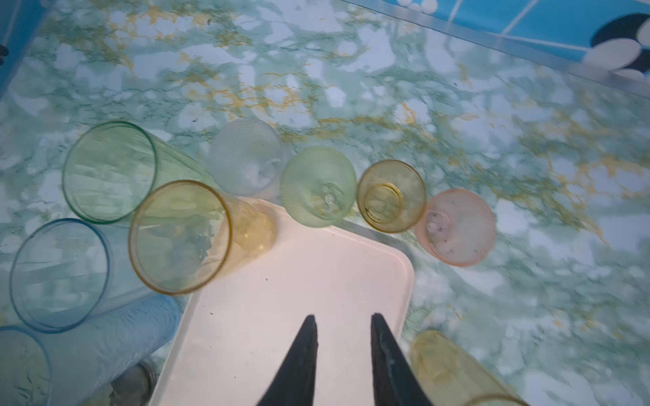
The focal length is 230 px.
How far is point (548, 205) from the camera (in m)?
0.312
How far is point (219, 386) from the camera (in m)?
0.293
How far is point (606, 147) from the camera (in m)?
0.321
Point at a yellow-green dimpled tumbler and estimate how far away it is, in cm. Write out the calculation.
Position in the image: (319, 176)
Edge pixels: (280, 186), (355, 186)
Size in the image = 355 - 280 = 75 px
True size ≈ 7.5 cm
Distance from the camera = focal length · true size / size in the image = 230 · 7.5 / 75 = 23.0 cm
